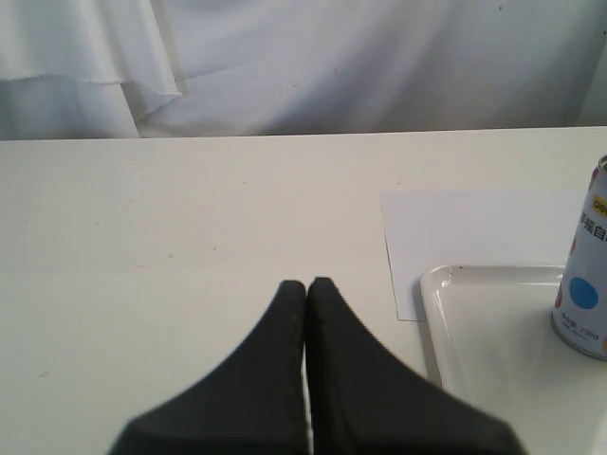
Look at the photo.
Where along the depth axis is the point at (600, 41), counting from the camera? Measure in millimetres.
Roughly 799 millimetres
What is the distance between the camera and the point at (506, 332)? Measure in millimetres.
Roughly 358 millimetres
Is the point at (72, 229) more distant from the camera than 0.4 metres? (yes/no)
Yes
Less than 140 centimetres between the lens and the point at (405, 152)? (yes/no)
Yes
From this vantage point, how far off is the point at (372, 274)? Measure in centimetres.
Roughly 42.5 centimetres
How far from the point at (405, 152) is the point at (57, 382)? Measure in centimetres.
Roughly 48.3 centimetres
